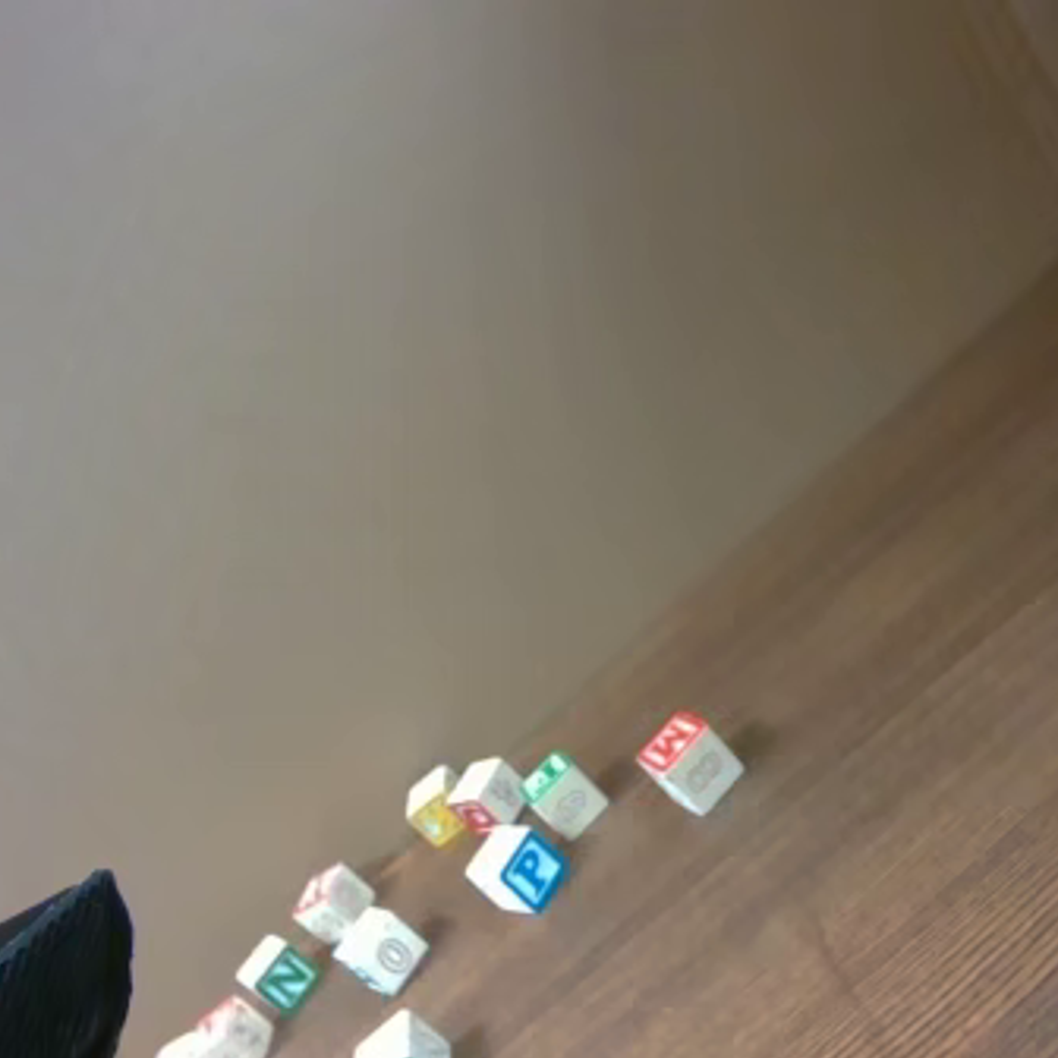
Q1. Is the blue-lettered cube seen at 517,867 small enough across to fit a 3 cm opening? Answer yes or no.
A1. no

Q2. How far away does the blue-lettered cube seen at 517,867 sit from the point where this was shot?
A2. Close to 48.3 cm.

